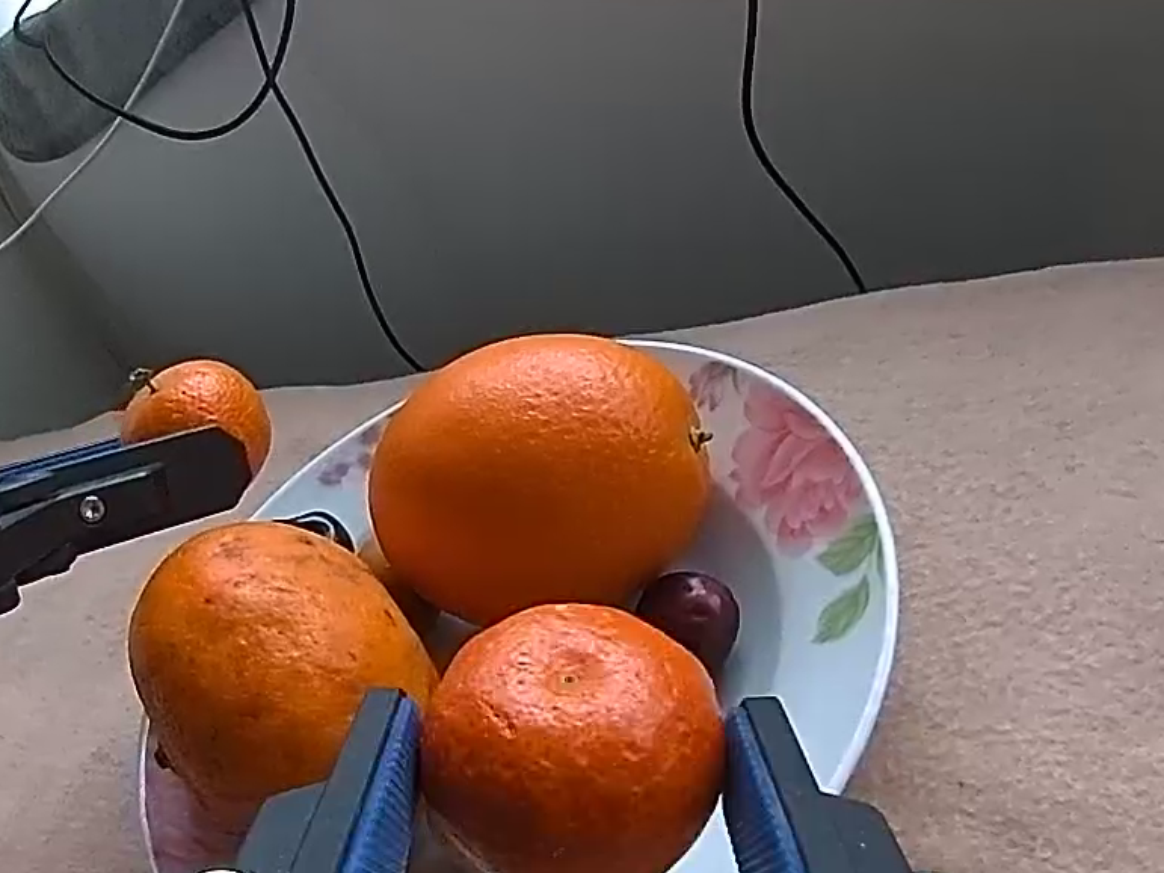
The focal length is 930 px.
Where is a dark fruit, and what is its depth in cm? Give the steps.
Location: (693, 609)
Edges: (656, 579), (734, 642)
Span in pixels = √((734 − 656)² + (642 − 579)²) = 100 px
True span ≈ 2.0 cm
Distance from the camera = focal length × true span / span in pixels = 930 × 2.0 / 100 = 18.6 cm
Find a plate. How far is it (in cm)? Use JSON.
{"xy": [794, 533], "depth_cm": 18.8}
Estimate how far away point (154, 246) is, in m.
0.525
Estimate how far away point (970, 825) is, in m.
0.150
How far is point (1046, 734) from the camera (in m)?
0.155
